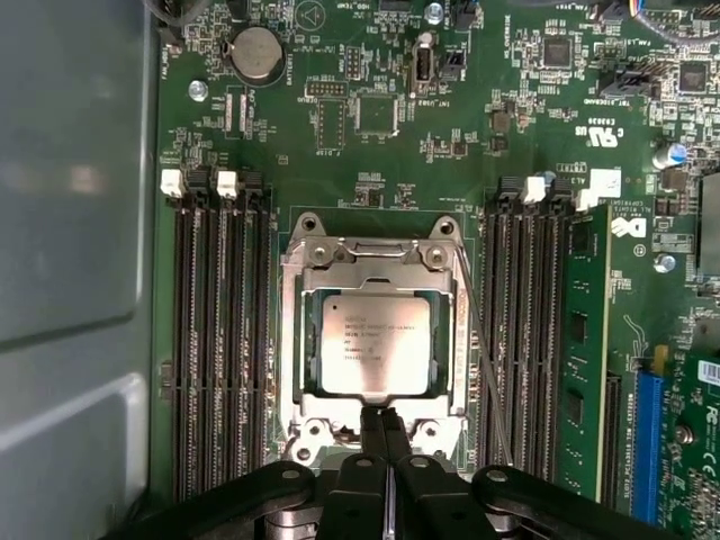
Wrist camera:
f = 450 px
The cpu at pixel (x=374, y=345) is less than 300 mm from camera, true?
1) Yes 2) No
1) Yes
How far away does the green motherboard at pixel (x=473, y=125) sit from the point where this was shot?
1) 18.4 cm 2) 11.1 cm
1) 18.4 cm
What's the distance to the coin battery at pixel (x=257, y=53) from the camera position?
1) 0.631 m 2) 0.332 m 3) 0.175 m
3) 0.175 m
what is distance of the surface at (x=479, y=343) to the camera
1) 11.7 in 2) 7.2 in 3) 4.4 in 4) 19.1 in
2) 7.2 in
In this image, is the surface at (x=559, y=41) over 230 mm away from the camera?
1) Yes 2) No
2) No
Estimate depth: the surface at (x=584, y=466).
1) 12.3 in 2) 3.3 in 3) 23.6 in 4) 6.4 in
4) 6.4 in
